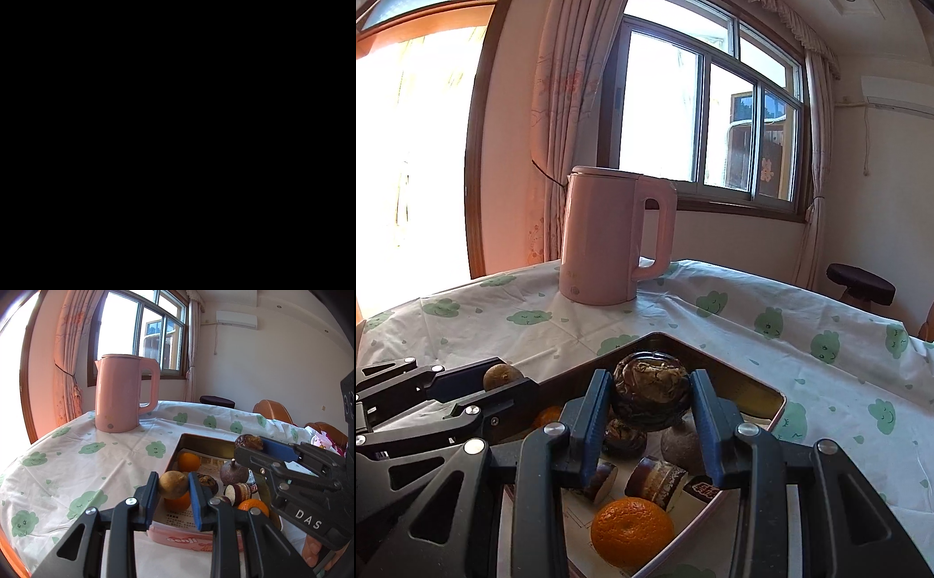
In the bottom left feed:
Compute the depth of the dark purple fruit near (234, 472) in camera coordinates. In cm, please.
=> About 18.4 centimetres.
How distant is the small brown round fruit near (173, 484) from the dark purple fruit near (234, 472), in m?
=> About 0.122 metres.
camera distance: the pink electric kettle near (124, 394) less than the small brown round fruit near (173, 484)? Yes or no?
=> No.
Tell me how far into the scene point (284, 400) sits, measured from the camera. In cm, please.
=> About 178.7 centimetres.
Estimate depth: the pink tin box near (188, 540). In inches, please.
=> About 4.0 inches.
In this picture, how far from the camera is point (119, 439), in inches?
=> About 12.4 inches.
